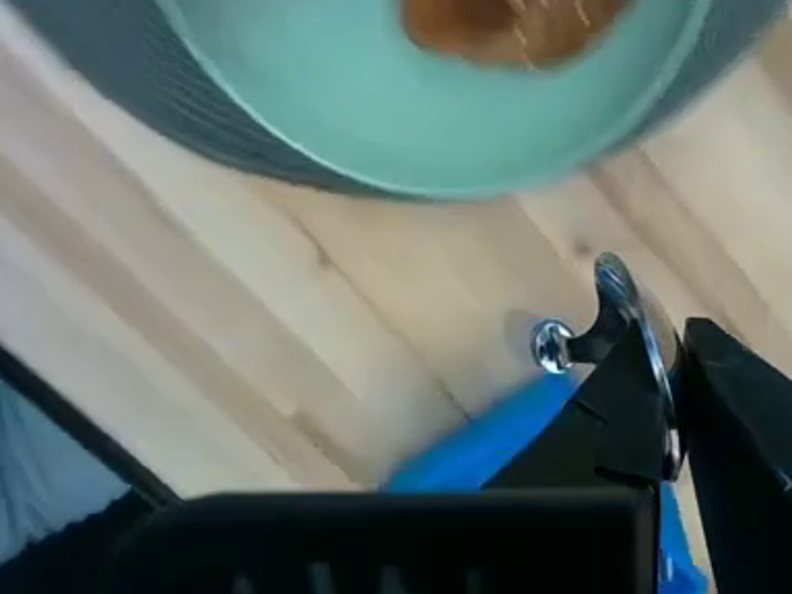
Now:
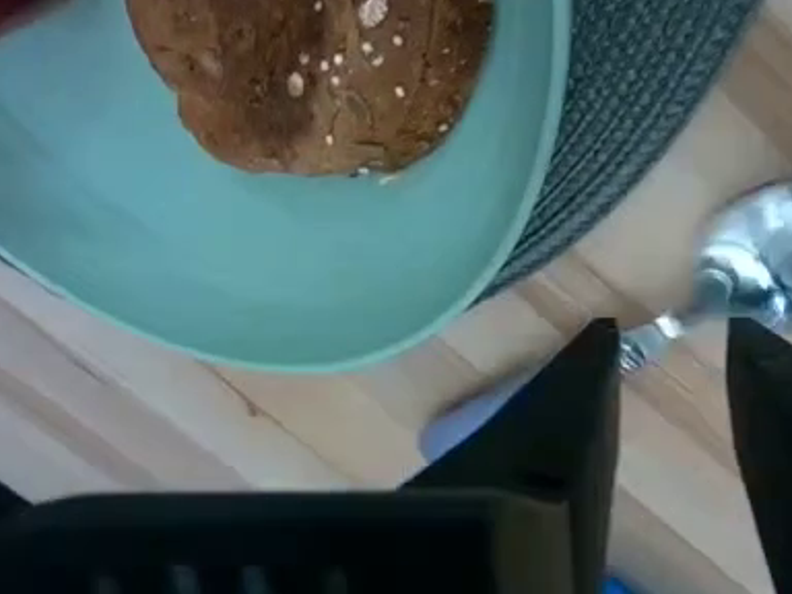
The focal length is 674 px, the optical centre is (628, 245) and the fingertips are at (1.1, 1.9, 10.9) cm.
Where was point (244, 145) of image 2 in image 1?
[449, 31]
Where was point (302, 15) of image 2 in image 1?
out of view
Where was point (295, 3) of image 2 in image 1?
out of view
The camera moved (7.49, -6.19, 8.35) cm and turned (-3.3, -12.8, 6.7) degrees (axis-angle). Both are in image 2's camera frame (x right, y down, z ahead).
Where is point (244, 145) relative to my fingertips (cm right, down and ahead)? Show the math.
Same point in image 1: (449, 31)
Lens distortion: small
With the camera's turn undone = (449, 31) rotated by (3.3, 12.8, -6.7) degrees = (576, 10)
Shift in x = 576 − 244 = 332 px
Pixels from centre = 576 − 628 = -52 px
Depth = (focal length × move right − pixels from centre × move ahead) / shift = (674 × 7.49 − (-52) × 8.35) / 332 = (5048.26 − (-434.2)) / 332 = 5482.46 / 332 = 16.5 cm
Right of the camera = (x − centre x) × depth / focal length = (244 − 628) × 16.5 / 674 = -9.4 cm
Down from the camera = (y − centre y) × depth / focal length = (145 − 245) × 16.5 / 674 = -2.4 cm
Offset = (right, down, depth) − fingertips = (-9.4, -2.4, 16.5) − (1.1, 1.9, 10.9) = (-10.5, -4.3, 5.6) cm
Between the fingers? no
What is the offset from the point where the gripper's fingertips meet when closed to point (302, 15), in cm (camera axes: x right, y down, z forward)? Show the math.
Same point in image 1: out of view, so can't triangulate
Depth by eye ≈ 14.1 cm
Right of the camera = (x − centre x) × depth / focal length = (302 − 628) × 14.1 / 674 = -6.8 cm
Down from the camera = (y − centre y) × depth / focal length = (15 − 245) × 14.1 / 674 = -4.8 cm
Offset = (right, down, depth) − fingertips = (-6.8, -4.8, 14.1) − (1.1, 1.9, 10.9) = (-7.9, -6.7, 3.2) cm
Between the fingers? no
